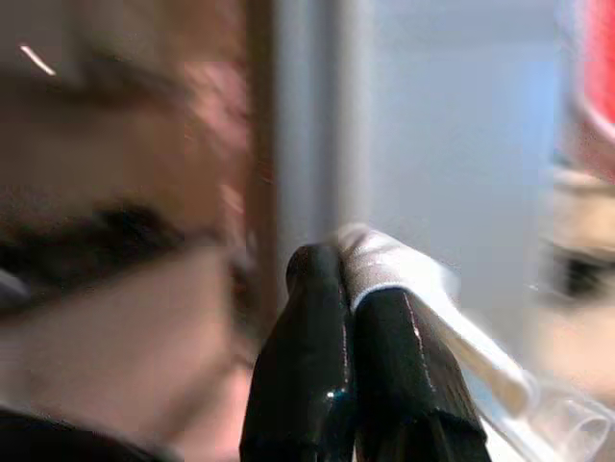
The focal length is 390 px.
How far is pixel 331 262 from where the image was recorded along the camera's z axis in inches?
3.29

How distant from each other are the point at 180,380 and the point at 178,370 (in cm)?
2.5

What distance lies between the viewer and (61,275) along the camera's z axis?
2.637 feet

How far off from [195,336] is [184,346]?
0.03 metres

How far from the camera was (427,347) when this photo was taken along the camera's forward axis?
62 millimetres

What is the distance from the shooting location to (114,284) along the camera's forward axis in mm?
809

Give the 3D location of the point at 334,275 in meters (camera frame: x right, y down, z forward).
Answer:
(0.005, 0.009, 0.078)

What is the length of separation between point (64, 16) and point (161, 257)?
30.34 inches

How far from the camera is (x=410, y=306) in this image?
2.72 inches

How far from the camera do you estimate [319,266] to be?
0.264 ft

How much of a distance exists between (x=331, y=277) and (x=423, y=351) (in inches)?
0.90

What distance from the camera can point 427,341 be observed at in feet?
0.21

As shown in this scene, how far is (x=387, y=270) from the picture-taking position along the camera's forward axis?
0.261 feet

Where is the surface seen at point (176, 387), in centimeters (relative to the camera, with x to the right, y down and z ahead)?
(-29.5, 34.4, 85.2)

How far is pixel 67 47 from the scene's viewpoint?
108.6cm

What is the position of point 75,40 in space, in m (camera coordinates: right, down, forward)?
(-0.657, -0.526, 1.084)
